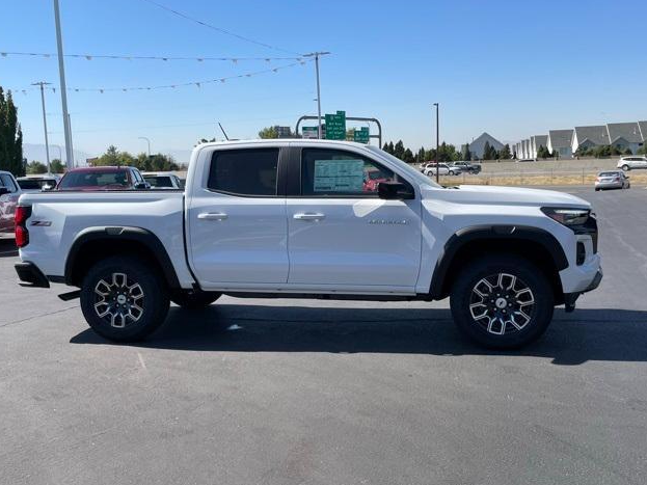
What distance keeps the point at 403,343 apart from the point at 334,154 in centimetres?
195

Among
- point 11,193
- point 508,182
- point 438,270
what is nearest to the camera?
point 438,270

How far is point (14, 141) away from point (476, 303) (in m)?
44.9

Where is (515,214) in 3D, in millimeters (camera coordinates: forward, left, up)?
(5394, -1702, 249)

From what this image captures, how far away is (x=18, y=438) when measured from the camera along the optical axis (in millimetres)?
3988

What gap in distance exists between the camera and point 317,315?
282 inches

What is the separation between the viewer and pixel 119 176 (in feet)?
45.3

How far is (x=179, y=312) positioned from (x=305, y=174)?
2787 mm

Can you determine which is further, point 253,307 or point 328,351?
point 253,307

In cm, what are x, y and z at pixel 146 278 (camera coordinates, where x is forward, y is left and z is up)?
(601, 175, -36)

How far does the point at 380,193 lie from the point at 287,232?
95 cm

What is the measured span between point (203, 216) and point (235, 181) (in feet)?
1.56

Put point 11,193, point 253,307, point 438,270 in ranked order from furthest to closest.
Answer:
1. point 11,193
2. point 253,307
3. point 438,270

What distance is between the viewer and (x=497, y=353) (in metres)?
5.55

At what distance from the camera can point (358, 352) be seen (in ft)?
18.6

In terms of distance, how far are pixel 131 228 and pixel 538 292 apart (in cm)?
386

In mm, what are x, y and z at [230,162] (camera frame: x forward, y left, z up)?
(6008, 925, 791)

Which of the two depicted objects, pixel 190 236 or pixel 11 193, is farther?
pixel 11 193

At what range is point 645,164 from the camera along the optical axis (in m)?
67.0

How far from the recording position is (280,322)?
22.5ft

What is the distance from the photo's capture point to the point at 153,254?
6067 mm

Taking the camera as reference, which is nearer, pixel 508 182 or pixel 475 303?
pixel 475 303

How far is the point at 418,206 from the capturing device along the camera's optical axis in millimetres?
5543
